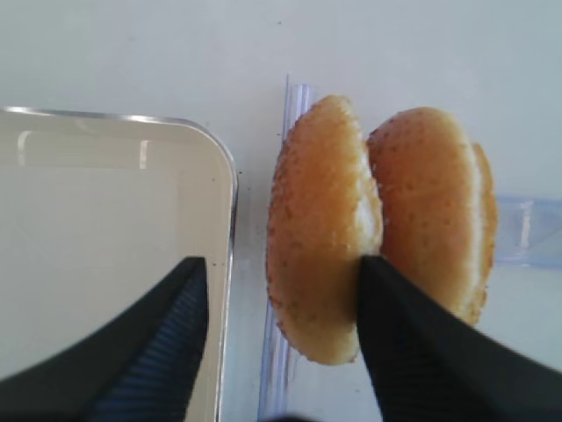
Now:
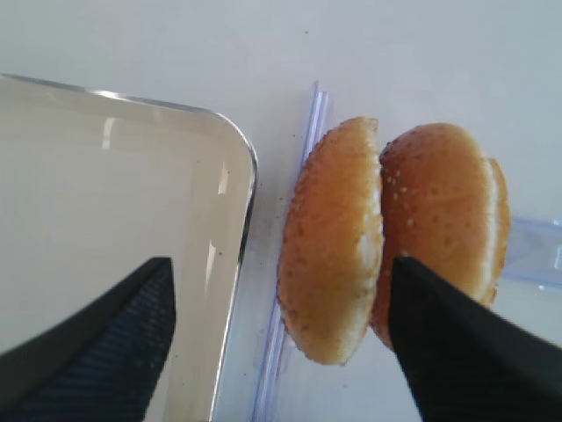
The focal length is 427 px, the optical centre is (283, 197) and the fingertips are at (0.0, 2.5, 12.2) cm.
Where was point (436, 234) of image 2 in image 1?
[413, 234]
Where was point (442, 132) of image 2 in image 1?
[419, 118]
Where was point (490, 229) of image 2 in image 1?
[473, 225]
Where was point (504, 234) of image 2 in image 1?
[491, 229]
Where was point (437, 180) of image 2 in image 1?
[413, 173]
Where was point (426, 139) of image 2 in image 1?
[402, 127]
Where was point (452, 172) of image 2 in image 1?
[429, 163]
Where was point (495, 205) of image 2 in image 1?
[478, 197]
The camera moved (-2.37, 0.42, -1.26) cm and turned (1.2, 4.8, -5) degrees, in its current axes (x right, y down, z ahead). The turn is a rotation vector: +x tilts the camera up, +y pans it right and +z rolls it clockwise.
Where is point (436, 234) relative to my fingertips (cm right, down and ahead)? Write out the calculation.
In image 1: (413, 234)
Lens distortion: small
With the camera's turn undone = (413, 234) rotated by (-1.2, -4.8, 5) degrees = (371, 252)
Disparity in x = 371 − 436 = -65 px
Pixels from centre = 371 − 283 = 88 px
Depth = (focal length × move right − pixels from centre × move ahead) ÷ disparity = (427 × (-2.37) − 88 × (-1.26)) ÷ (-65) = (-1011.99 − (-110.88)) ÷ (-65) = -901.11 ÷ (-65) = 13.9 cm
Right of the camera = (x − centre x) × depth ÷ focal length = (436 − 283) × 13.9 ÷ 427 = 5.0 cm
Down from the camera = (y − centre y) × depth ÷ focal length = (234 − 197) × 13.9 ÷ 427 = 1.2 cm
From the fingertips = (right, down, depth) − fingertips = (5.0, 1.2, 13.9) − (0.0, 2.5, 12.2) = (5.0, -1.3, 1.7) cm
Is that point where the fingertips would close? no
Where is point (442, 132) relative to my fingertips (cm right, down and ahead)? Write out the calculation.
In image 1: (419, 118)
Lens distortion: small
With the camera's turn undone = (419, 118) rotated by (-1.2, -4.8, 5) degrees = (386, 139)
Disparity in x = 386 − 442 = -56 px
Pixels from centre = 386 − 283 = 103 px
Depth = (focal length × move right − pixels from centre × move ahead) ÷ disparity = (427 × (-2.37) − 103 × (-1.26)) ÷ (-56) = (-1011.99 − (-129.78)) ÷ (-56) = -882.21 ÷ (-56) = 15.8 cm
Right of the camera = (x − centre x) × depth ÷ focal length = (442 − 283) × 15.8 ÷ 427 = 5.9 cm
Down from the camera = (y − centre y) × depth ÷ focal length = (132 − 197) × 15.8 ÷ 427 = -2.4 cm
From the fingertips = (right, down, depth) − fingertips = (5.9, -2.4, 15.8) − (0.0, 2.5, 12.2) = (5.9, -4.9, 3.6) cm
Is that point where the fingertips would close? no
